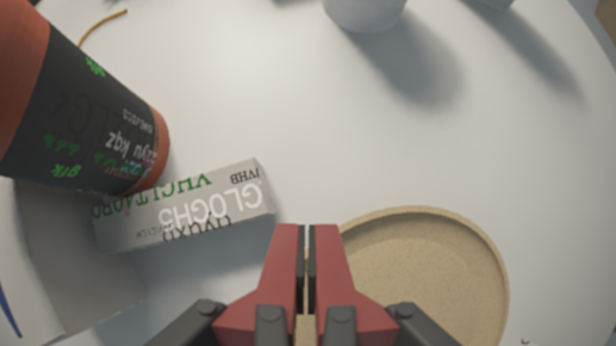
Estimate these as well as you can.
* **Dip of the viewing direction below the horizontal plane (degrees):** 82
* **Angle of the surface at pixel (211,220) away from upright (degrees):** 90
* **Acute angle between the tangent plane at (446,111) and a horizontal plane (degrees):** 0
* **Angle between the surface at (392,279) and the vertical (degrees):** 90
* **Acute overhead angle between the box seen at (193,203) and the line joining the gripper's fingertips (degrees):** 18
